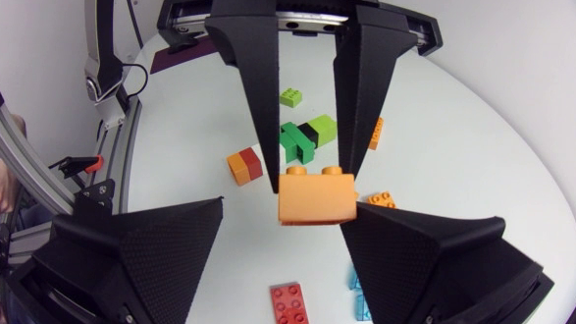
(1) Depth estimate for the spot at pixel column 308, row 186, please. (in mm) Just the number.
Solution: 90
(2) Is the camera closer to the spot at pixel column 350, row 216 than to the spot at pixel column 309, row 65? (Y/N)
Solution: Y
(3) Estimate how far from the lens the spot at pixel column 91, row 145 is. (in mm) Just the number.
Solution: 1113
